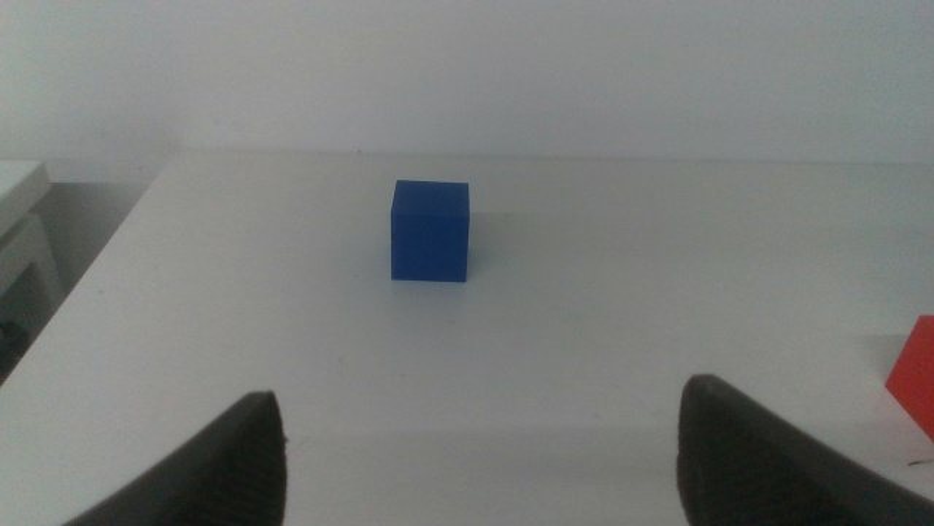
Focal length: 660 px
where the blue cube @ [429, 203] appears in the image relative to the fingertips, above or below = above
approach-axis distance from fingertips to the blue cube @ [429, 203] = 309 millimetres
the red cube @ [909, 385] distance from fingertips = 325 millimetres
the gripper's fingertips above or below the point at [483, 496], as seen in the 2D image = above
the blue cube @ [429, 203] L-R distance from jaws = left 27 millimetres
